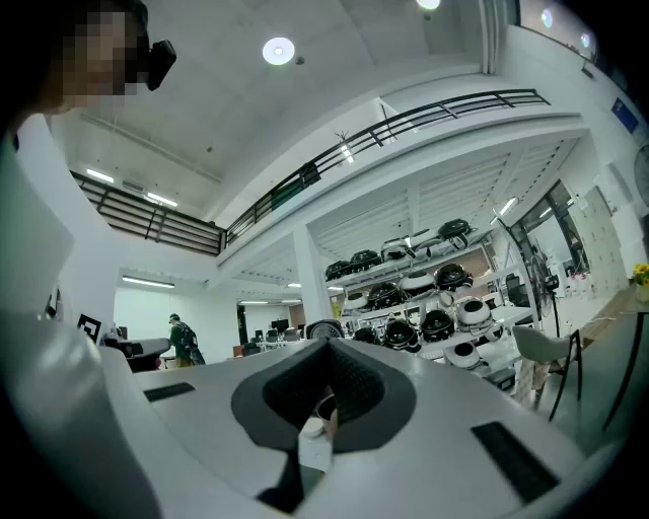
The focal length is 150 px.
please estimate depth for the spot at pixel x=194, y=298 11.0 ft
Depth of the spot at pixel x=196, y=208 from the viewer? 14.1 ft
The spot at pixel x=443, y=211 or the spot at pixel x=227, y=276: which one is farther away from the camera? the spot at pixel x=227, y=276
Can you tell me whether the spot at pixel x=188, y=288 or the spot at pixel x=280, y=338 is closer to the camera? the spot at pixel x=188, y=288
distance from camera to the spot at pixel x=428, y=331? 4.1 ft
